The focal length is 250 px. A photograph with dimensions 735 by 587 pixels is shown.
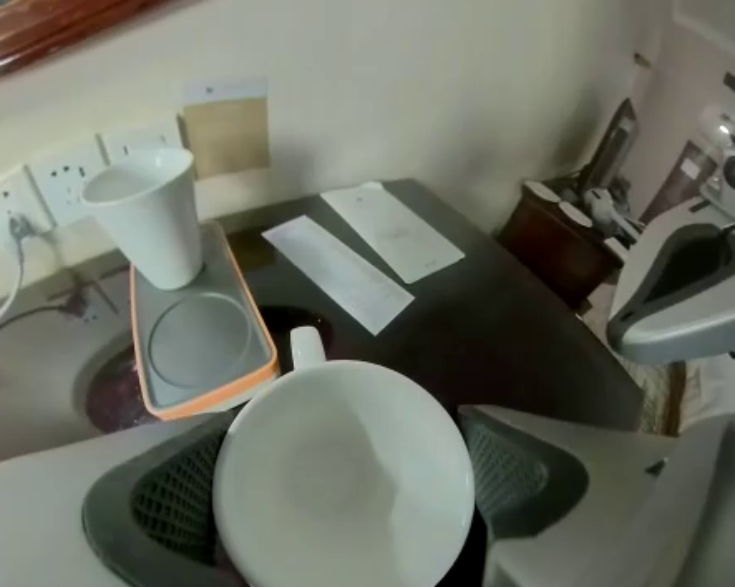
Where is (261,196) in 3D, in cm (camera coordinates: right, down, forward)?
(-15.6, -14.5, 33.5)

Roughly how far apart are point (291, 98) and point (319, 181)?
0.453 ft

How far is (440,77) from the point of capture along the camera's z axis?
0.348 metres

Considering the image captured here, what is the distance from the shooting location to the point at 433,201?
43.2cm

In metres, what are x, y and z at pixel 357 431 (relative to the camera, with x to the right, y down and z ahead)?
(-0.004, 0.061, 0.102)

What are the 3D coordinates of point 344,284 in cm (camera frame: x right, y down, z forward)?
(-2.5, -1.0, 27.1)

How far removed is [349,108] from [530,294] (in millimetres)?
372

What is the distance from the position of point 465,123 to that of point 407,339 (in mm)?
501

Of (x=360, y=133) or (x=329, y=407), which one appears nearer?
(x=329, y=407)

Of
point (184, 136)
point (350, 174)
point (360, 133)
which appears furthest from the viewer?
point (350, 174)

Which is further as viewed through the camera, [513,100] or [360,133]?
[513,100]

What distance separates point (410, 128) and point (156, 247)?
438 millimetres

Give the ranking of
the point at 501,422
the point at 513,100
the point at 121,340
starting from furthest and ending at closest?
the point at 513,100, the point at 121,340, the point at 501,422

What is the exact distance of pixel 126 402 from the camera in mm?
145

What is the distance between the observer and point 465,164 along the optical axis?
570 mm

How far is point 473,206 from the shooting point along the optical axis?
2.464ft

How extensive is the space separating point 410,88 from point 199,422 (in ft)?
1.591

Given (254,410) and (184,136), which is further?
(184,136)

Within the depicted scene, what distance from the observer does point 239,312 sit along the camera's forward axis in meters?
0.181

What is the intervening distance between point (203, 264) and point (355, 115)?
0.306m

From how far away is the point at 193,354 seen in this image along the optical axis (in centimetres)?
15.2

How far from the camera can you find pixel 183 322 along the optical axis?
0.164 m

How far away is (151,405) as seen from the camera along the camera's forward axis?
121 mm
